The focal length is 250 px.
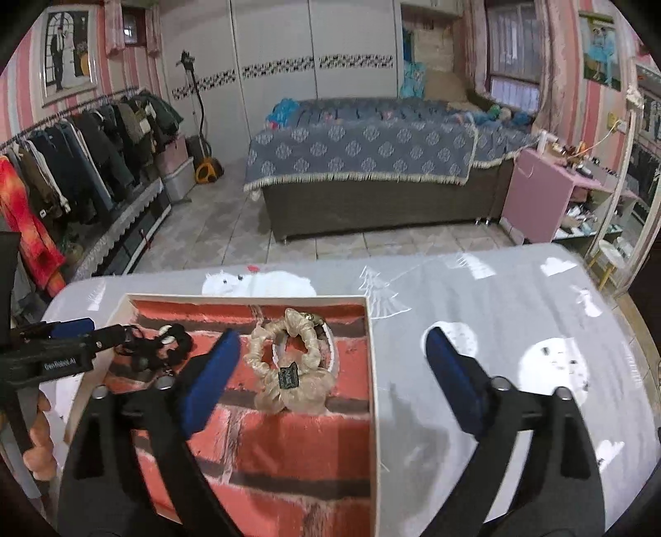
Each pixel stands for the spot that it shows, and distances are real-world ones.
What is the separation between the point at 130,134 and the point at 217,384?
7.010 feet

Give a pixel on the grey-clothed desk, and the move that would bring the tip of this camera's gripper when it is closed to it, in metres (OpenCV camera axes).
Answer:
(517, 297), offset (0.230, 0.007, 0.123)

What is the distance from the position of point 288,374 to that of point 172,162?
111.80 inches

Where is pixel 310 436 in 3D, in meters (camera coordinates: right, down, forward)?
(-0.016, 0.145, 0.177)

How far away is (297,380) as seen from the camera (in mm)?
177

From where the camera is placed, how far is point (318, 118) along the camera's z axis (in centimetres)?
216.9

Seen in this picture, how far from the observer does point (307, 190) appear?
1.377 m

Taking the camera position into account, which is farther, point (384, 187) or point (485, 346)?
point (384, 187)

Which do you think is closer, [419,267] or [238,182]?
[419,267]

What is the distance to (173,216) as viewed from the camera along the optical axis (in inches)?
84.98

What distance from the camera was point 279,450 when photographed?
16.7 centimetres

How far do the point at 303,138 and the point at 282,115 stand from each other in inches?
48.35

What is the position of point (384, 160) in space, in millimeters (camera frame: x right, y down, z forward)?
(296, -550, 1284)

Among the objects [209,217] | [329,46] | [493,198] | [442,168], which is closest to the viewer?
[442,168]

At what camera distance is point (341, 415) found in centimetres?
19.0

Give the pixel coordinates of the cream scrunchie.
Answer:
[289,364]

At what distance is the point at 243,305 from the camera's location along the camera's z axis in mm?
268

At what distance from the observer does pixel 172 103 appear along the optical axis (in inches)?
94.66

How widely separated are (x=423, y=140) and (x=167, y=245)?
2.002m
